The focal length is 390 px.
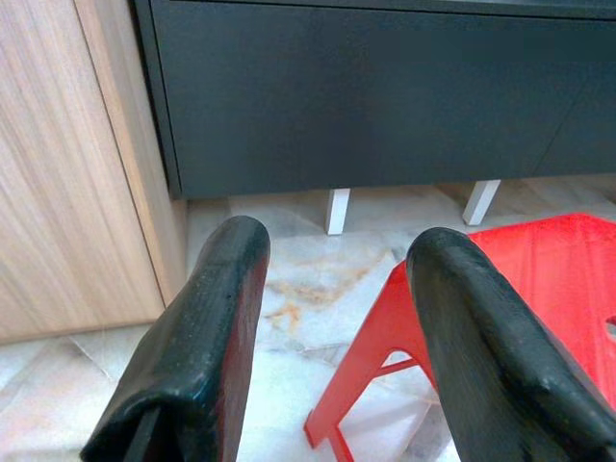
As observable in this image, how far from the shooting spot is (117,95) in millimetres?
392

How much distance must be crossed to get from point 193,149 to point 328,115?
0.228 metres

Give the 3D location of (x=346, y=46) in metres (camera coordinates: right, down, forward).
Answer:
(0.054, -0.270, 0.575)

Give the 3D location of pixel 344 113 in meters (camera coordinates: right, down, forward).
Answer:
(0.058, -0.194, 0.651)

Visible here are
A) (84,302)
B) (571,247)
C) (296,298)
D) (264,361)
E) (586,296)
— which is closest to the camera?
(586,296)

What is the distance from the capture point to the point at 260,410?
0.651 m

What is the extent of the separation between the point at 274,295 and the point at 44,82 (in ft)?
1.852

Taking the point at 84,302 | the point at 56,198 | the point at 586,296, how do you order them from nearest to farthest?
the point at 586,296
the point at 56,198
the point at 84,302

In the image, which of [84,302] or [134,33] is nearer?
[134,33]

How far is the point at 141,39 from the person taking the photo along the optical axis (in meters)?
0.540

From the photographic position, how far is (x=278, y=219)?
1000mm

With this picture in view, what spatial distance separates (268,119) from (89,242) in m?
0.318

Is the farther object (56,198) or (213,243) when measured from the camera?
(56,198)

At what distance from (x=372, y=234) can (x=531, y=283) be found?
2.235ft

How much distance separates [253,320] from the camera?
0.090 m

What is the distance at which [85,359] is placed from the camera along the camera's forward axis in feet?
2.243

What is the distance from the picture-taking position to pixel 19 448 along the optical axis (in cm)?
58.1

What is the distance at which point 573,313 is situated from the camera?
11.40 inches

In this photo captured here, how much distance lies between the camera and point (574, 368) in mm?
58

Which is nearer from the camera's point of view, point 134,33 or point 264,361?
point 134,33

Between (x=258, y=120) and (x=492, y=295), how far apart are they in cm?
59.7

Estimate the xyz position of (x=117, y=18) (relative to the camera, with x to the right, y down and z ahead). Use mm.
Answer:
(-208, -229, 421)

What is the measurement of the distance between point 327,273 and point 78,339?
0.504 m
